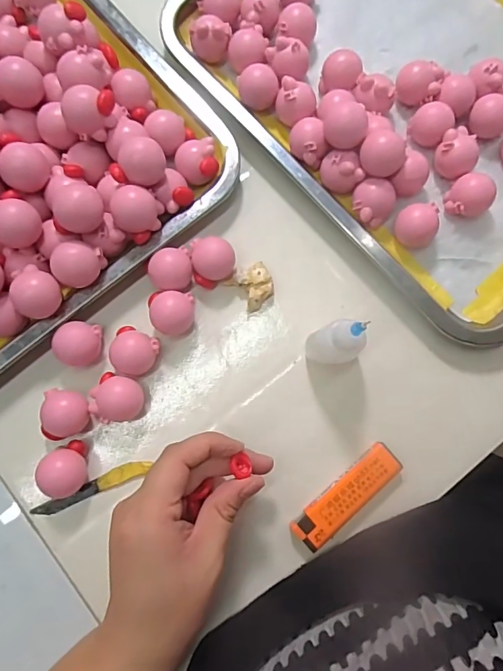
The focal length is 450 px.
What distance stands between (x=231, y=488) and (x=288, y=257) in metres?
0.167

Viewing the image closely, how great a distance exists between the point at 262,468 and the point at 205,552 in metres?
0.056

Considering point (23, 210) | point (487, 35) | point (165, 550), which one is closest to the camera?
point (165, 550)

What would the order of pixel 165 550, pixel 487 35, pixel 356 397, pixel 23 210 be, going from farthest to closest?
pixel 487 35 > pixel 356 397 > pixel 23 210 > pixel 165 550

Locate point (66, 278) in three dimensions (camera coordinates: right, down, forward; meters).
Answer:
(-0.116, -0.036, 0.280)

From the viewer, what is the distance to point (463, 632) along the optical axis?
208 mm

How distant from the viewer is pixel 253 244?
327 mm

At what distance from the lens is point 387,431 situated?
30.9 centimetres

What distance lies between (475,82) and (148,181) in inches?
9.84

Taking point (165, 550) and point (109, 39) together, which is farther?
point (109, 39)

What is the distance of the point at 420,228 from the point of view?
1.021 ft

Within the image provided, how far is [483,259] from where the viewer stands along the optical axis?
32.8cm

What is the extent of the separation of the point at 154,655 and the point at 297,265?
0.248 meters

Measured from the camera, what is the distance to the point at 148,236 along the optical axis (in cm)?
29.8

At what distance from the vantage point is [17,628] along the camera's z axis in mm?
286

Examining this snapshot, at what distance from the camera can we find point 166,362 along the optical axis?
31.2cm

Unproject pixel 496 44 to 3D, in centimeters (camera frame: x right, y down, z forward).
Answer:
(19.5, -23.1, 35.6)

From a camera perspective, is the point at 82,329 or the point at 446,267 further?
the point at 446,267

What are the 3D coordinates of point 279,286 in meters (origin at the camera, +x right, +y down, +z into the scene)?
(0.020, -0.036, 0.322)

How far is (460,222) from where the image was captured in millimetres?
329

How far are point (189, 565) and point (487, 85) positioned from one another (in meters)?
0.377

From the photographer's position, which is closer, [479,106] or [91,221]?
[91,221]

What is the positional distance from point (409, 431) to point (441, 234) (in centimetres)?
14.5
